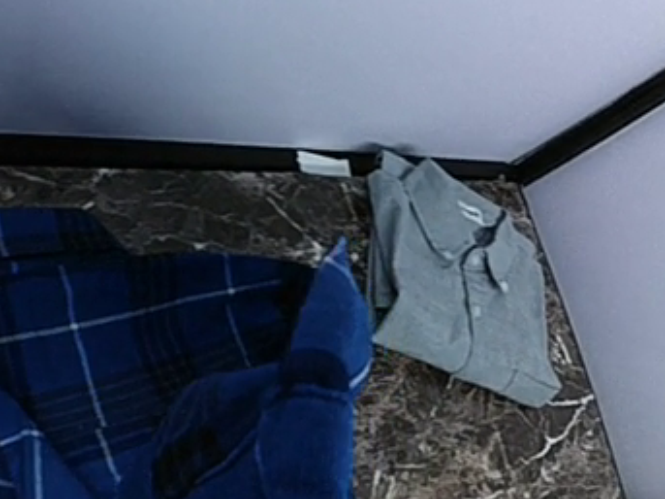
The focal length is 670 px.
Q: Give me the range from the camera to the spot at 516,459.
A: 0.646m
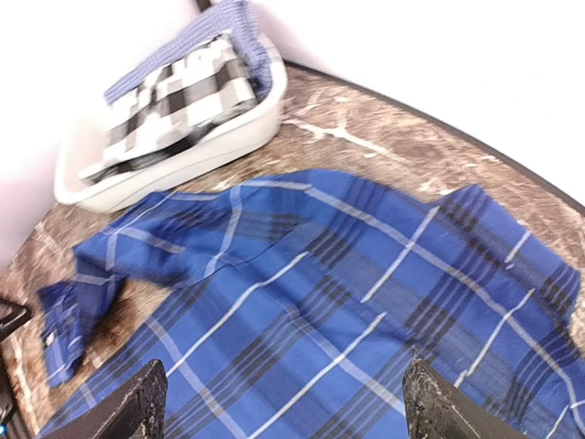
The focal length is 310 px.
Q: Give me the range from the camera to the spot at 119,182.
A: 0.341m
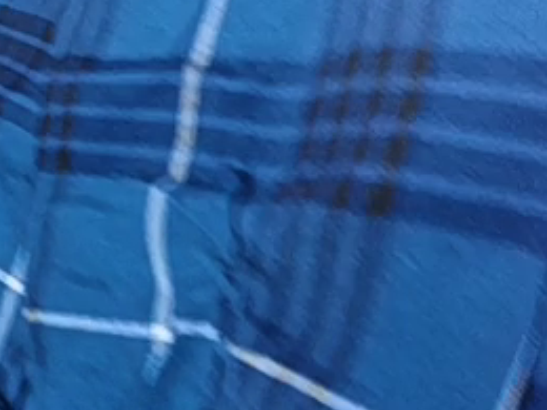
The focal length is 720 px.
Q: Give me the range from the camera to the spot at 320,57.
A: 0.168m
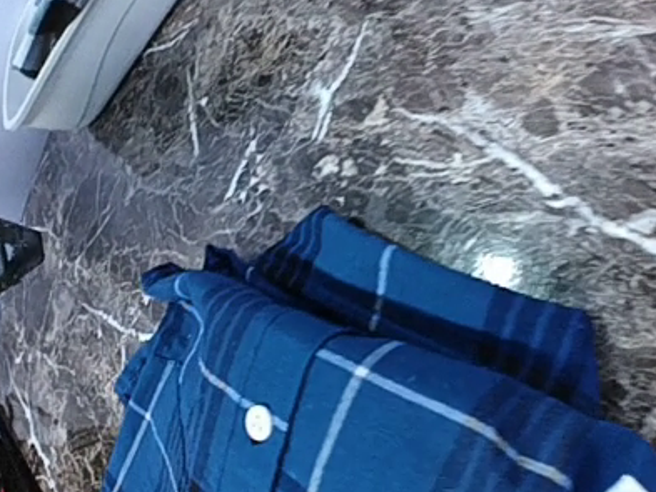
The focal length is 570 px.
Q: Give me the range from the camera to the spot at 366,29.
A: 0.288m
